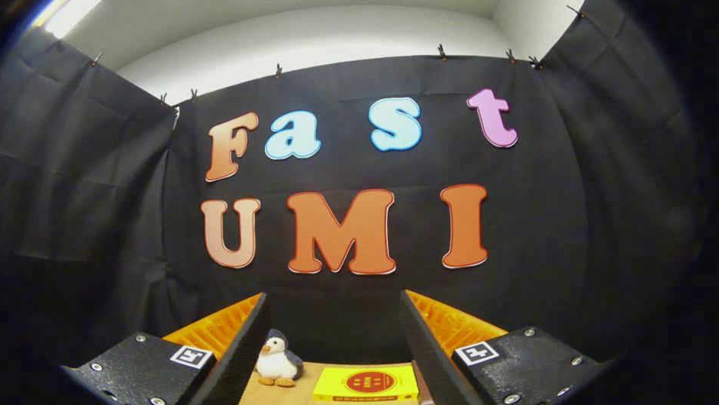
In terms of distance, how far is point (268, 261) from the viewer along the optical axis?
0.844 m

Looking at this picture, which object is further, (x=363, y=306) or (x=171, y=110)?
(x=171, y=110)

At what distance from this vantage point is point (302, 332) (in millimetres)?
761

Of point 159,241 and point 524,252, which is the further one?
point 159,241

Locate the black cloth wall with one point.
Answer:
[66,160]

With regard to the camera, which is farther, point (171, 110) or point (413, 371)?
point (171, 110)

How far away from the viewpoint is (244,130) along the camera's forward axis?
100.1 centimetres

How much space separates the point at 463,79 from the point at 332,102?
1.879 ft

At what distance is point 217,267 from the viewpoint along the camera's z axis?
0.897m

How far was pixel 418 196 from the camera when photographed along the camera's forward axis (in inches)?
31.38

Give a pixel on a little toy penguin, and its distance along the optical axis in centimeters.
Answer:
(278, 360), 51.4 centimeters

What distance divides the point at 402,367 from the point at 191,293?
0.982 m

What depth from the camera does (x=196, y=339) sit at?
2.96 inches

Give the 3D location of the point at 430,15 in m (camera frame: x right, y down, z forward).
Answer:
(0.521, -1.385, 1.145)

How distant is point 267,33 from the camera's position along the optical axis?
4.118 ft

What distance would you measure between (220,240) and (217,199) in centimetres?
20.6

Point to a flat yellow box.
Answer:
[367, 383]

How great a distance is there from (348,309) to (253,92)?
118.6cm

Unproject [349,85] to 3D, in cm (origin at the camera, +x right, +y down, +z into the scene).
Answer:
(-3.3, -56.5, 94.9)

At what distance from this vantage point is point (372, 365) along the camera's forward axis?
58.9 centimetres
